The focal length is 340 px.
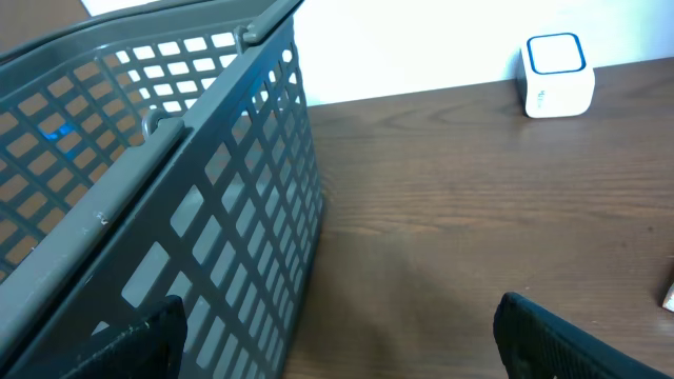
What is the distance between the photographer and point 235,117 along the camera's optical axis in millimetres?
191

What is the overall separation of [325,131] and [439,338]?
0.405m

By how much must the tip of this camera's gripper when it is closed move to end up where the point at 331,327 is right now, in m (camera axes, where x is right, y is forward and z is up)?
(-0.010, 0.257, -0.109)

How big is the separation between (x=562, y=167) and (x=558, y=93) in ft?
0.406

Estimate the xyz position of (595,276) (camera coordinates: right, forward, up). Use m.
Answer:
(0.254, 0.340, -0.087)

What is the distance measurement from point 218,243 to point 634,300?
14.61 inches

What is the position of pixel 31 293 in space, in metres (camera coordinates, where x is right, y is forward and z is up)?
(-0.083, 0.090, -0.028)

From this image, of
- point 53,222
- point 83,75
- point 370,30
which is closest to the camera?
point 53,222

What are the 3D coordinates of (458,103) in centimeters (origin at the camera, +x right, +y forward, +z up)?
(20.6, 60.3, 15.2)

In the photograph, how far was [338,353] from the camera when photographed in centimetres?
33.3

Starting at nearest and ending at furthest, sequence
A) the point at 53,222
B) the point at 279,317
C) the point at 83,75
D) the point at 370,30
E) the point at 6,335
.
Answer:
the point at 6,335 < the point at 279,317 < the point at 53,222 < the point at 83,75 < the point at 370,30

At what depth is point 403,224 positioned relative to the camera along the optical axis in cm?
43.2

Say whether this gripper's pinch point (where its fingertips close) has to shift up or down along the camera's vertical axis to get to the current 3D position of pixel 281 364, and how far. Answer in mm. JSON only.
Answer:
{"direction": "down", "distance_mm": 126}

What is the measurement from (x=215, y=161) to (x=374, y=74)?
51.1cm

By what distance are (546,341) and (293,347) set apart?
1.005ft

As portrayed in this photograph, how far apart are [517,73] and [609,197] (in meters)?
0.301

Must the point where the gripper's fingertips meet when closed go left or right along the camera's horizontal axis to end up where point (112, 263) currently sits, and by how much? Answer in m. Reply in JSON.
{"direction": "left", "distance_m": 0.077}

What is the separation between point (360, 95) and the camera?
679 mm

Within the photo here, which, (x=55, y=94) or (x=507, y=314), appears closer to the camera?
(x=507, y=314)

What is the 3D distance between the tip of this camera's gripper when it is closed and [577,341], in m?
0.056

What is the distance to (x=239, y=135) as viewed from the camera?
21.9cm

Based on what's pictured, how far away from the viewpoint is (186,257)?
166mm

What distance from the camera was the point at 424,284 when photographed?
36.7 centimetres

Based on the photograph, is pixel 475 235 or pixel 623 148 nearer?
pixel 475 235

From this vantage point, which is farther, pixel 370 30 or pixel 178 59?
pixel 370 30

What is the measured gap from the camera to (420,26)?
582 millimetres

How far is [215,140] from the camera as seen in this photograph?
170 millimetres
